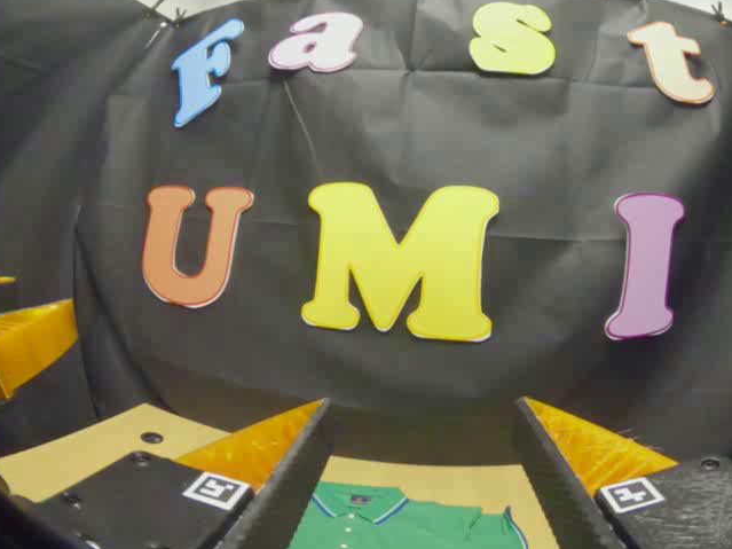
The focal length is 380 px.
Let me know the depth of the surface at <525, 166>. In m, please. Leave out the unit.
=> 0.607
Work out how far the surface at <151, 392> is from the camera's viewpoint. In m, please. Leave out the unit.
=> 0.773
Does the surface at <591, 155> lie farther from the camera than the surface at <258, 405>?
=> No.
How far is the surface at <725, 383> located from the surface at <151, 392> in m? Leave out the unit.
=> 1.330
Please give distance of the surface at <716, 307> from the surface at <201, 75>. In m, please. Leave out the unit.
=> 1.375
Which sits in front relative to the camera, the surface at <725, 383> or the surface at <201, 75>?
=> surface at <725, 383>
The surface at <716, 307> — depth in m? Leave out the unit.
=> 0.489
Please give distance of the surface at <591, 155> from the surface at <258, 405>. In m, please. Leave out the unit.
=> 0.887
